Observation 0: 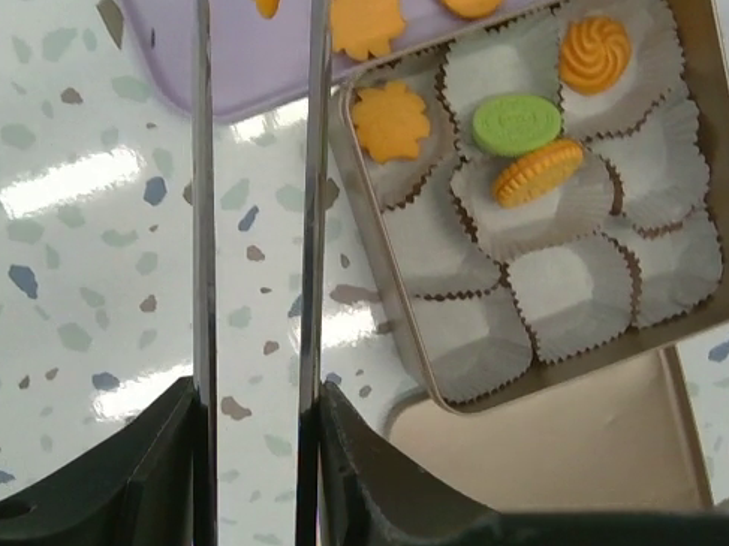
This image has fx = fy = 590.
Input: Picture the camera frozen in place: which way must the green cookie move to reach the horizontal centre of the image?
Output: left
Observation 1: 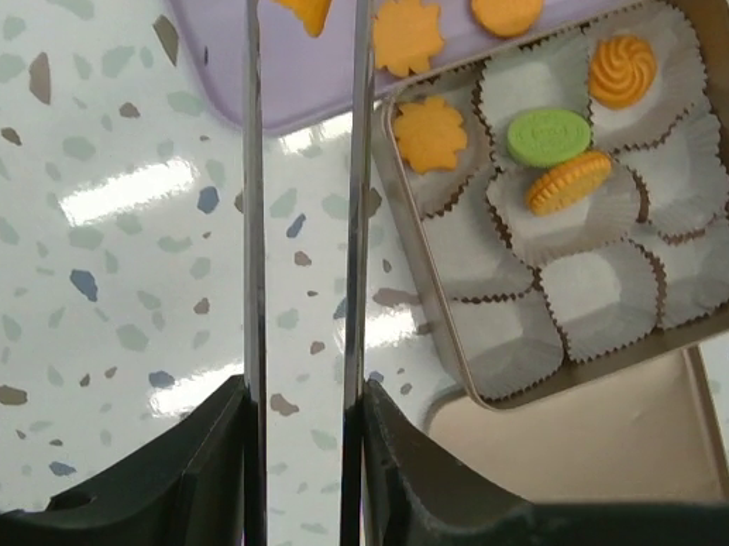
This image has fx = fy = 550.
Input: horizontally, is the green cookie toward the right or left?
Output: right
